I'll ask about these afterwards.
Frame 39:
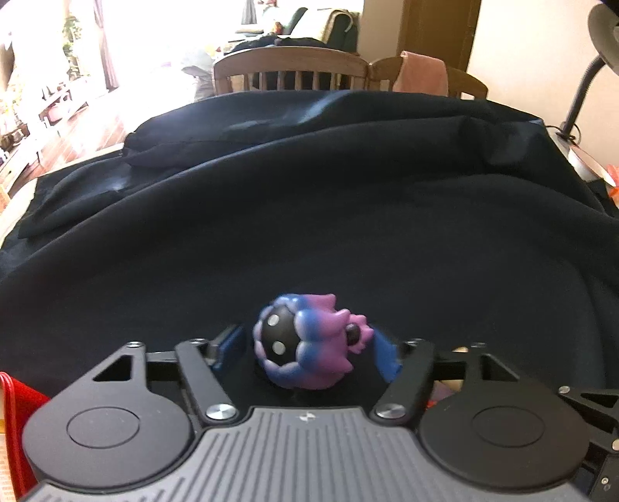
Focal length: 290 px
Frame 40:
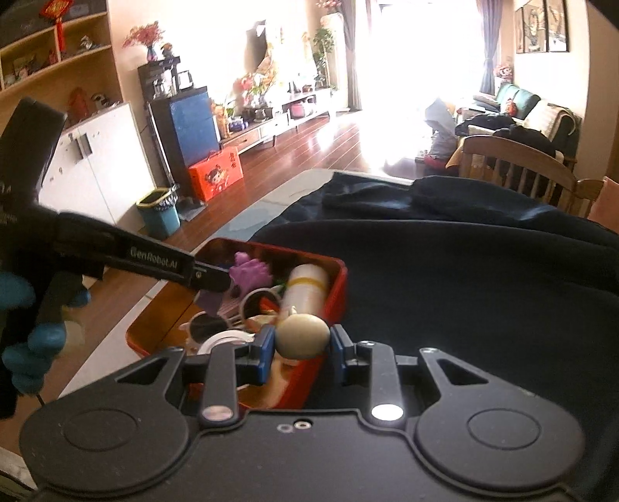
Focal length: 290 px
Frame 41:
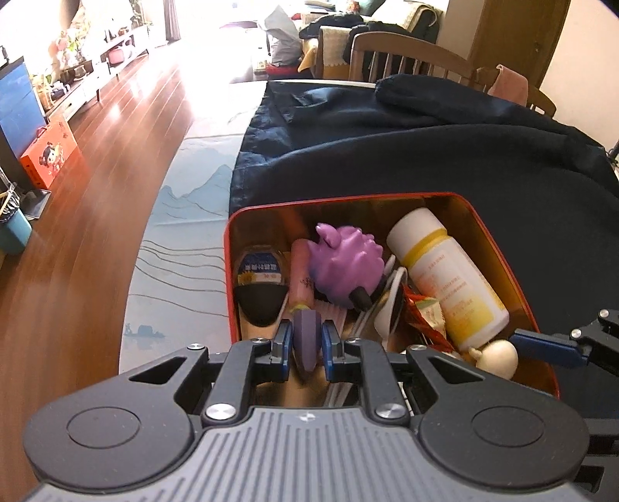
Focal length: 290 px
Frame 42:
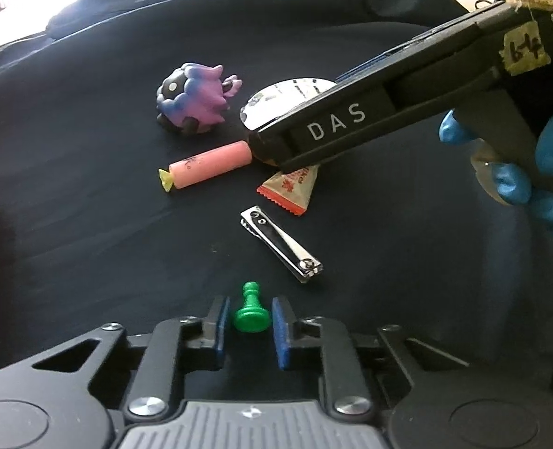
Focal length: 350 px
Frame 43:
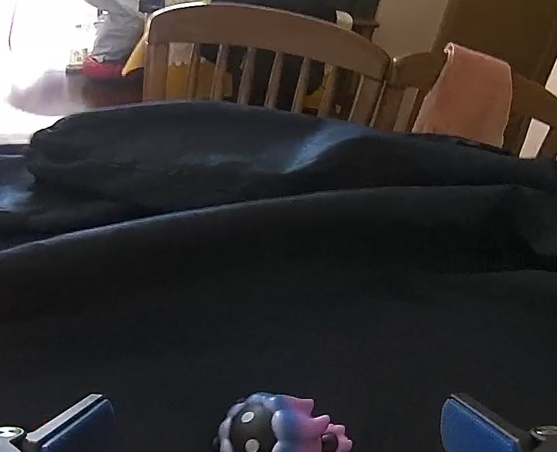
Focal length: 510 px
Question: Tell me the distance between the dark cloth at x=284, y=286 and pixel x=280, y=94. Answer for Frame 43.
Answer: Roughly 76.9 centimeters

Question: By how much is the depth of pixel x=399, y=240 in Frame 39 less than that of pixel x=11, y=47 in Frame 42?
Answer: 9.2 centimeters

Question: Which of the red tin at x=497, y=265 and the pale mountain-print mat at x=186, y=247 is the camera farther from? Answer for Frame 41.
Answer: The pale mountain-print mat

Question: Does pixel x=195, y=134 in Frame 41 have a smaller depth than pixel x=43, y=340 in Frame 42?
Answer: No

